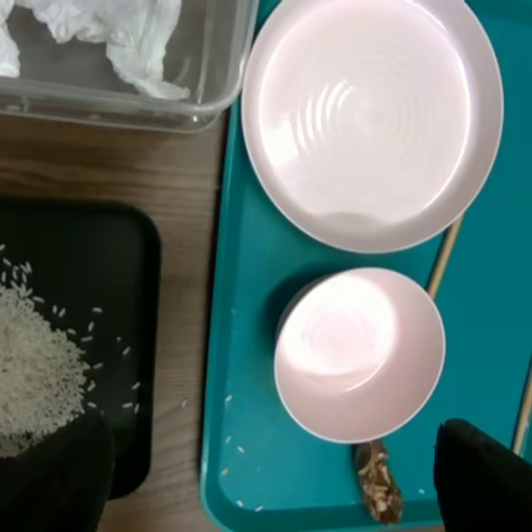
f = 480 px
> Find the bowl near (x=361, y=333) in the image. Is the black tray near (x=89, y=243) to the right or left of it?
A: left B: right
A: left
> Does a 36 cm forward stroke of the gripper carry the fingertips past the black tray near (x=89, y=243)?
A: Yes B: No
A: Yes
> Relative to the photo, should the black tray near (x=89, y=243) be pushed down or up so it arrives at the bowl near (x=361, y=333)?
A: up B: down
B: down
